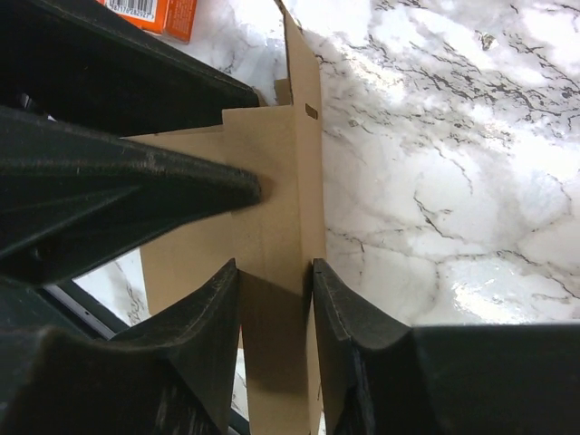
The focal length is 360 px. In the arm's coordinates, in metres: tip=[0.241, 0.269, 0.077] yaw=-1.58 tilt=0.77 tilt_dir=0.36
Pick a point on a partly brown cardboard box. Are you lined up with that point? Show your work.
Partly brown cardboard box: at (275, 237)
Where the gripper would land, going straight down: (277, 266)
Offset right in the picture ≈ 0.008 m
Offset up in the picture ≈ 0.017 m
Picture right, in the arm's axes = (cos(yaw), sin(yaw)) = (cos(-1.58), sin(-1.58)) = (-0.009, -1.000)
Picture up, in the arm's axes = (-sin(yaw), cos(yaw)) = (1.000, -0.009)
Move = offset right * picture right + offset up * picture up = 0.008 * (-0.009, -1.000) + 0.017 * (1.000, -0.009) = (0.017, -0.008) m
New position = tip + move = (0.241, 0.269) + (0.017, -0.008) = (0.258, 0.261) m
Length of the move = sqrt(0.017^2 + (-0.008)^2) = 0.019 m
Lined up (within 0.02 m)? 0.019 < 0.02, so yes
